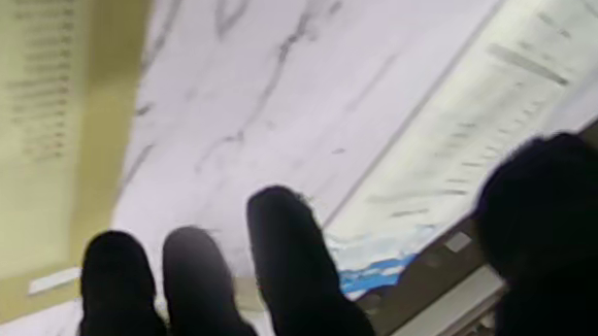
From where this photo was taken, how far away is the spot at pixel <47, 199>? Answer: The camera is 201 millimetres from the spot at pixel <47, 199>.
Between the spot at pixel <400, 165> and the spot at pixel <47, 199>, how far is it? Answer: My estimate is 256 millimetres.
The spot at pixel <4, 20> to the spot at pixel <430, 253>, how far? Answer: I'd say 699 millimetres.
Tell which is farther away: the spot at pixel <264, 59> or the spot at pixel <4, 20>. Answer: Probably the spot at pixel <264, 59>.
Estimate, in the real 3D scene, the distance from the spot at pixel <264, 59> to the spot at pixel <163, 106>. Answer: About 50 millimetres.
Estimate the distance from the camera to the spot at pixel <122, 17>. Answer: Roughly 179 millimetres.
